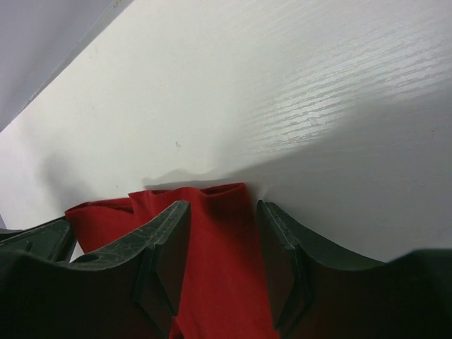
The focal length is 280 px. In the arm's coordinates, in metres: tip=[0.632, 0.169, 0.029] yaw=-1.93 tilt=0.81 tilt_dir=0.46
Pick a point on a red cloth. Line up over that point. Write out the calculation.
Red cloth: pixel (224, 305)
Going straight down, the gripper lands at: (223, 200)
Gap right in the image ≈ -0.002 m
Gap up in the image ≈ -0.080 m
Image right, in the arm's axes = (cos(yaw), sin(yaw)) = (cos(-1.93), sin(-1.93)) = (-0.352, -0.936)
Image up, in the arm's axes = (-sin(yaw), cos(yaw)) = (0.936, -0.352)
Move = gap right * image right + gap up * image up = -0.002 * (-0.352, -0.936) + (-0.080) * (0.936, -0.352) = (-0.074, 0.030) m
New position = tip + move = (0.632, 0.169) + (-0.074, 0.030) = (0.558, 0.199) m
Length of the move = sqrt((-0.074)^2 + 0.030^2) = 0.080 m
Lined up before the move (within 0.02 m)? 0.080 >= 0.02, so no
